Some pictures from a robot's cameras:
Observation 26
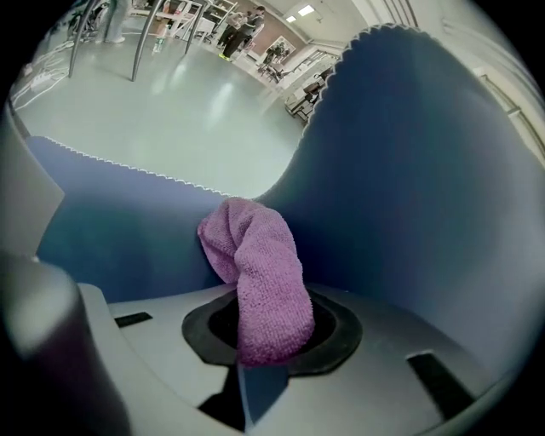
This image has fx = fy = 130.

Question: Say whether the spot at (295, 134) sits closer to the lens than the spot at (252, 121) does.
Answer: No.

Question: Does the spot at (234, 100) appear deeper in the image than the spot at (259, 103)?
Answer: No.

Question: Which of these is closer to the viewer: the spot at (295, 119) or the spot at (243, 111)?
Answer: The spot at (243, 111).

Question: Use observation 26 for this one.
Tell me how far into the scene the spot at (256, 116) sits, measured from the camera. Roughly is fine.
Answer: Approximately 136 cm.

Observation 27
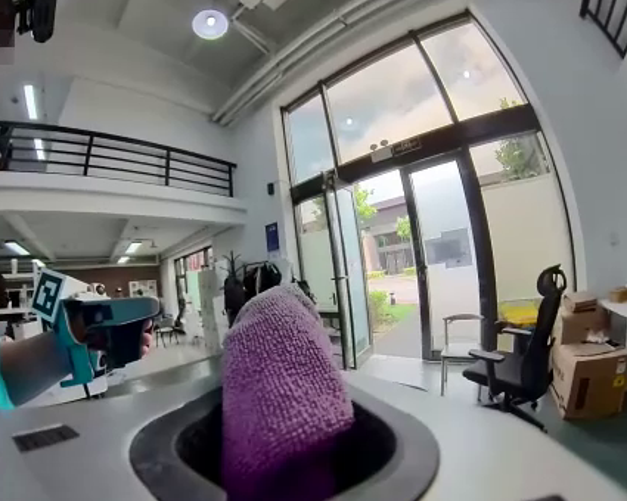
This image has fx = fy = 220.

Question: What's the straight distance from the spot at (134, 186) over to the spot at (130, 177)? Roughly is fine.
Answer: Approximately 39 cm.

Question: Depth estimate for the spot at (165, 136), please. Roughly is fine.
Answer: Approximately 310 cm.

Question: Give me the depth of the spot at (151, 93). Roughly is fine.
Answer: Approximately 280 cm.

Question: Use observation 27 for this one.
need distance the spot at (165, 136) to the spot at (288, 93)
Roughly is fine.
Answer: Approximately 229 cm.

